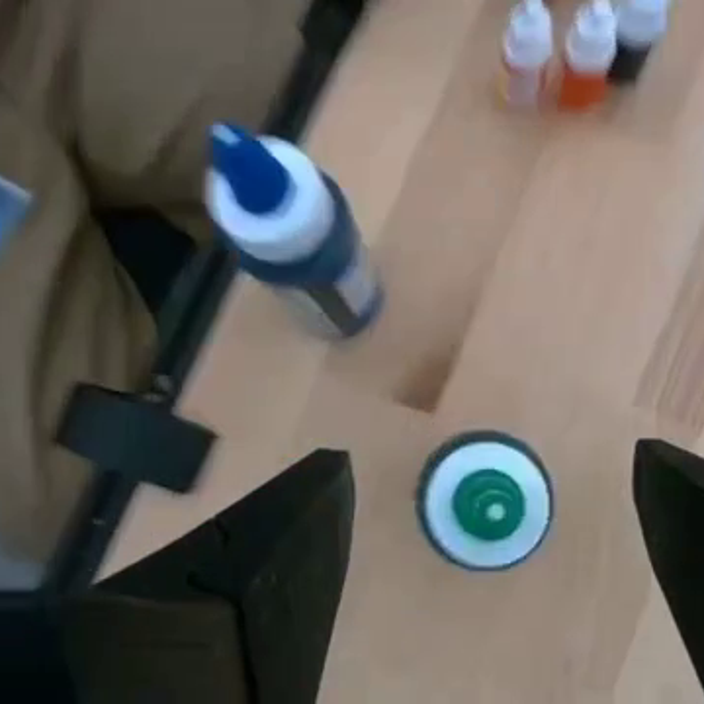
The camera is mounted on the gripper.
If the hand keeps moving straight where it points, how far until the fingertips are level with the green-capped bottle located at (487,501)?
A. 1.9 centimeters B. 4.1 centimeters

A.

